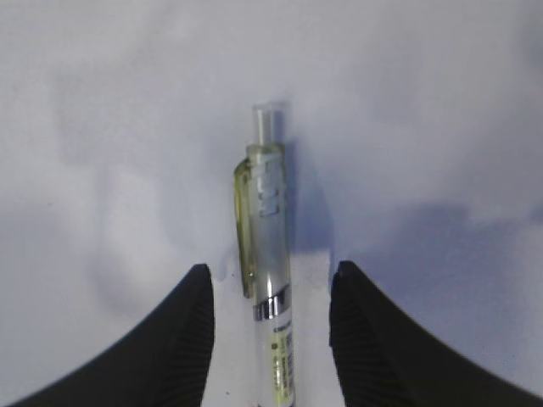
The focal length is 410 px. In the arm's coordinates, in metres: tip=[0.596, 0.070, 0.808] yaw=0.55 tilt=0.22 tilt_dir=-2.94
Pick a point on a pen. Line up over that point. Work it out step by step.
Pen: pixel (270, 281)
Spot straight below the gripper: (269, 272)
Gap right in the picture ≈ 0.001 m
Gap up in the picture ≈ -0.003 m
Picture right, in the arm's axes = (cos(yaw), sin(yaw)) = (cos(0.55), sin(0.55)) = (0.853, 0.523)
Picture up, in the arm's axes = (-sin(yaw), cos(yaw)) = (-0.523, 0.853)
Move = gap right * picture right + gap up * picture up = 0.001 * (0.853, 0.523) + (-0.003) * (-0.523, 0.853) = (0.002, -0.002) m
Goal = tip + move = (0.596, 0.070) + (0.002, -0.002) = (0.598, 0.068) m
Distance to move = sqrt(0.002^2 + (-0.002)^2) = 0.003 m
Already lined up (within 0.02 m)? 0.003 < 0.02, so yes
